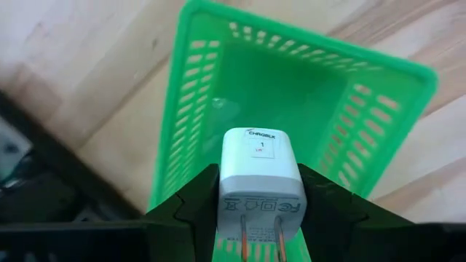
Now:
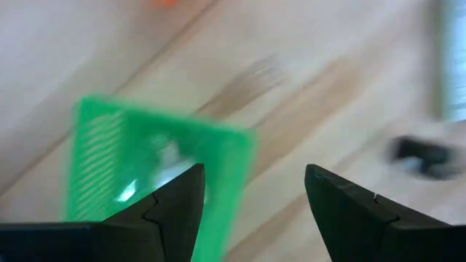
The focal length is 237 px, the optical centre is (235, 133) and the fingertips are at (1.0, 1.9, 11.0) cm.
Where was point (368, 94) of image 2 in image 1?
out of view
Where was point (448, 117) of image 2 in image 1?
out of view
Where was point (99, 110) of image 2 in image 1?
[202, 28]
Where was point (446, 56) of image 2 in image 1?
out of view
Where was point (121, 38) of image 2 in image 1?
out of view
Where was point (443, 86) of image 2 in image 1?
out of view
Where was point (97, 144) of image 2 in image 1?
[195, 78]
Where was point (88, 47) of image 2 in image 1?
out of view
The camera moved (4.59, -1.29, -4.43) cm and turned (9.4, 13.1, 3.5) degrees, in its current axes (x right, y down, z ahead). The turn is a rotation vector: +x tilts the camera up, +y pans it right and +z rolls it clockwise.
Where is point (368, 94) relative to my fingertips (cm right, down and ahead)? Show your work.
Match in image 1: out of view, so can't triangulate
Estimated depth ~ 22.4 cm
Right of the camera = (x - centre x) * depth / focal length = (368 - 235) * 22.4 / 237 = 12.6 cm
Down from the camera = (y - centre y) * depth / focal length = (94 - 133) * 22.4 / 237 = -3.7 cm
Offset = (right, down, depth) - fingertips = (12.6, -3.7, 22.4) - (1.0, 1.9, 11.0) = (11.6, -5.6, 11.4) cm
Between the fingers? no
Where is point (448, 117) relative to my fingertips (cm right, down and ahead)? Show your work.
Match in image 1: out of view, so can't triangulate
Estimated depth ~ 22.7 cm
Right of the camera ~ 20.7 cm
Down from the camera ~ -1.5 cm
Offset = (right, down, depth) - fingertips = (20.7, -1.5, 22.7) - (1.0, 1.9, 11.0) = (19.7, -3.4, 11.7) cm
Between the fingers? no
